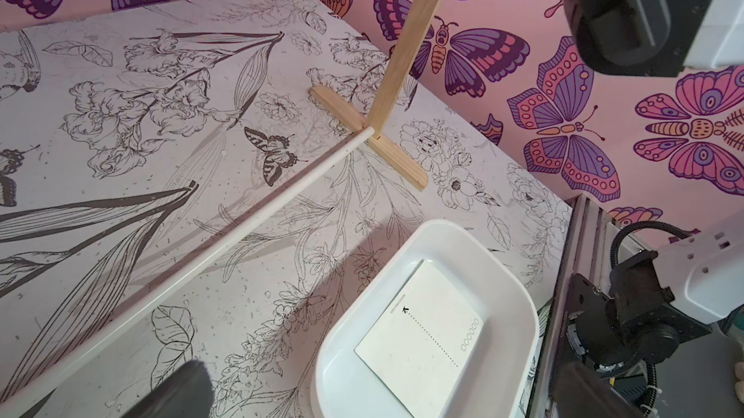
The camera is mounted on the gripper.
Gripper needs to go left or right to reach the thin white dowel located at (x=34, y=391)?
From what I can see, left.

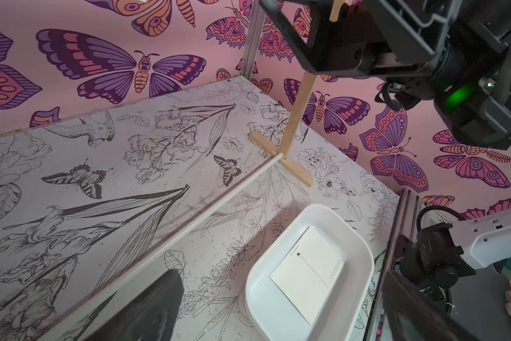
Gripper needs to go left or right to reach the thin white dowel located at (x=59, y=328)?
From what I can see, left.

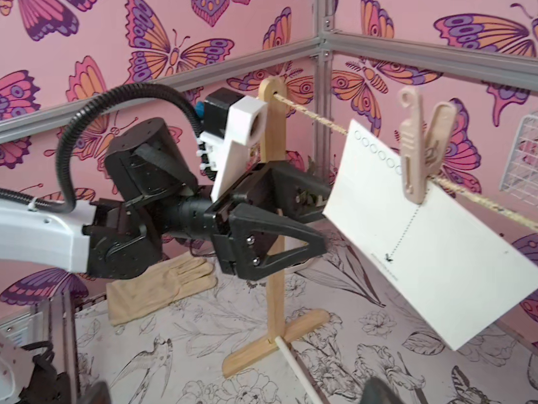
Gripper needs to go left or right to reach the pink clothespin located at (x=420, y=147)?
From what I can see, right.

